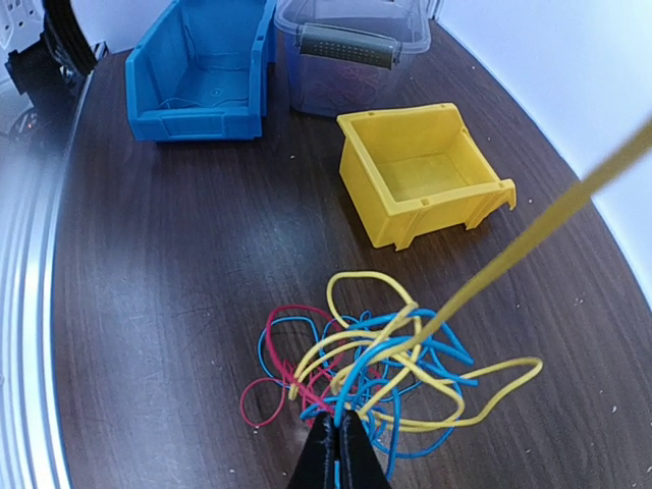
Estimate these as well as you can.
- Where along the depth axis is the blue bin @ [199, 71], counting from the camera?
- Roughly 17.8 inches.
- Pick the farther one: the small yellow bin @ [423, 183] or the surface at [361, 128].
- The small yellow bin @ [423, 183].
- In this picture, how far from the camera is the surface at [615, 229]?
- Roughly 15.8 inches.
